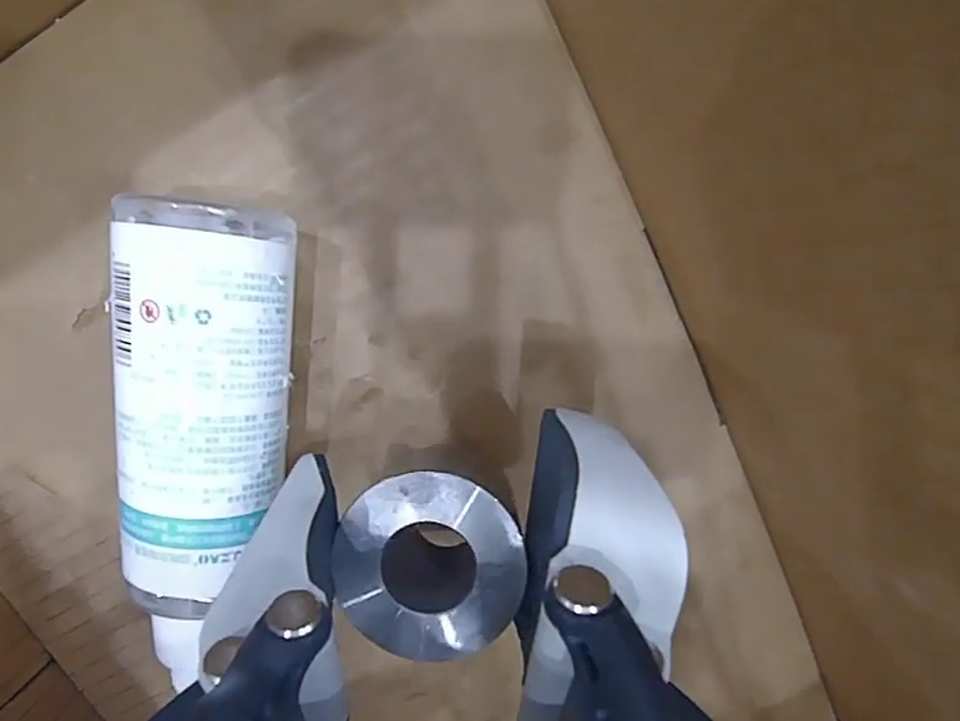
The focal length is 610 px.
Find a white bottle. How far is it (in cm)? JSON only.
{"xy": [205, 280], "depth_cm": 12.5}
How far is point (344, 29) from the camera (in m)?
0.144
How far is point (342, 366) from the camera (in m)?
0.164
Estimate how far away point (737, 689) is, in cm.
19.0
